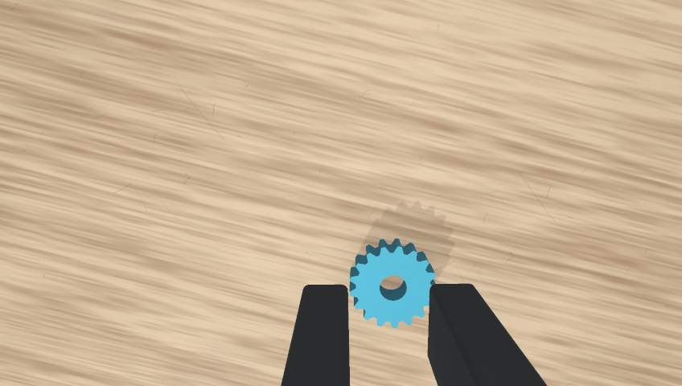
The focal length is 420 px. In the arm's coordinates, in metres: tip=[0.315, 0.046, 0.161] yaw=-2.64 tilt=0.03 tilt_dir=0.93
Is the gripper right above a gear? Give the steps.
Gear: at (396, 298)
Spot straight below the gripper: (370, 209)
Offset right in the image ≈ 0.012 m
Offset up in the image ≈ -0.042 m
Image right, in the arm's axes = (cos(yaw), sin(yaw)) = (cos(-2.64), sin(-2.64)) = (-0.877, -0.481)
Image up, in the arm's axes = (-sin(yaw), cos(yaw)) = (0.481, -0.877)
Move = offset right × image right + offset up × image up = 0.012 × (-0.877, -0.481) + (-0.042) × (0.481, -0.877) = (-0.031, 0.031) m
Target = tip + move = (0.315, 0.046) + (-0.031, 0.031) = (0.284, 0.077) m
Distance to move = √((-0.031)² + 0.031²) = 0.044 m
Lined up (within 0.02 m)? 0.044 ≥ 0.02, so no
